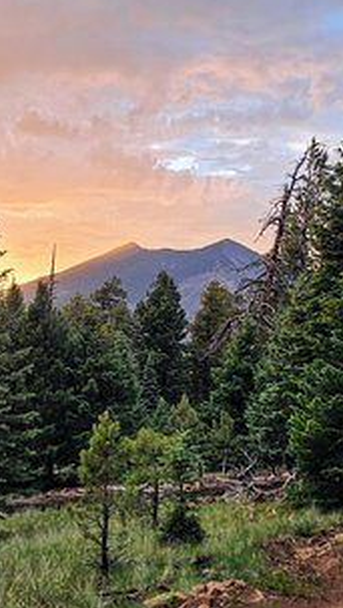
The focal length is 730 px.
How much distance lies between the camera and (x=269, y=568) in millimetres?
14950

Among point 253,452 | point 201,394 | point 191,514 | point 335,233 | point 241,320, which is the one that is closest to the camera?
point 191,514

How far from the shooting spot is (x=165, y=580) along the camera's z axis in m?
14.4

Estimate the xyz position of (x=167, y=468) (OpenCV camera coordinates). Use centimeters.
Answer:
(-11, 473, 2063)

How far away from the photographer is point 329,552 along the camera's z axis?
1671 cm

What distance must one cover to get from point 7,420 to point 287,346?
501 inches

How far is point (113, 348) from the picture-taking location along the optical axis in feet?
155

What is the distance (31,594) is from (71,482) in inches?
1164

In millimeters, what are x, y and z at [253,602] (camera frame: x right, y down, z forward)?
(1423, 5176, 12246)

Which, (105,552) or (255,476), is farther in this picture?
(255,476)

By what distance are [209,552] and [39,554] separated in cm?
449

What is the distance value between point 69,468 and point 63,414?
344cm

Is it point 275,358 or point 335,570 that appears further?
point 275,358

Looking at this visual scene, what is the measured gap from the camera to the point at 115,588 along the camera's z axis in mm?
13952

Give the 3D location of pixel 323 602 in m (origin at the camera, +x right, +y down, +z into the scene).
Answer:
(2.77, 5.44, 12.81)

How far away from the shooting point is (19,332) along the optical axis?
47573 mm

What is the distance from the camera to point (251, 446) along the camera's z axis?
118ft

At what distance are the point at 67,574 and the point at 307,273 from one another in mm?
21917

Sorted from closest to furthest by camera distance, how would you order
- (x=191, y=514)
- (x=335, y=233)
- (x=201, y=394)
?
1. (x=191, y=514)
2. (x=335, y=233)
3. (x=201, y=394)

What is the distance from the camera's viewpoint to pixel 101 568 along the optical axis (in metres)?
15.4

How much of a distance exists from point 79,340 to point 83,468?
32.7 metres

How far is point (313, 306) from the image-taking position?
30127 mm

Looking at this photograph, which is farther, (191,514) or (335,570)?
(191,514)
